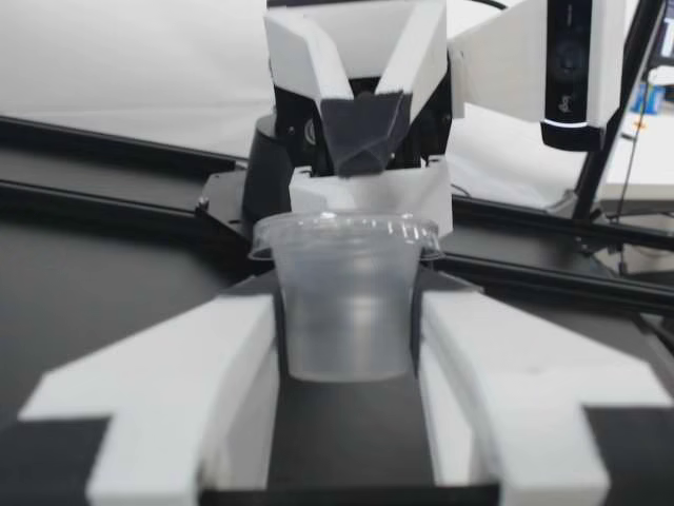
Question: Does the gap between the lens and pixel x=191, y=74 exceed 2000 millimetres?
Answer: No.

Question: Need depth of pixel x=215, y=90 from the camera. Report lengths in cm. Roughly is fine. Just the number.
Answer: 85

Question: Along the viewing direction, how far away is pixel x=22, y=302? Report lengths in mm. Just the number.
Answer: 429

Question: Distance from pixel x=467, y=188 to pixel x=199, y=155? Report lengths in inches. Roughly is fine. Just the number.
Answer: 12

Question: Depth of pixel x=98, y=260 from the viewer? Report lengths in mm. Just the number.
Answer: 496

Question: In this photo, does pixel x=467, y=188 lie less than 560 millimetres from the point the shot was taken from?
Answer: No.

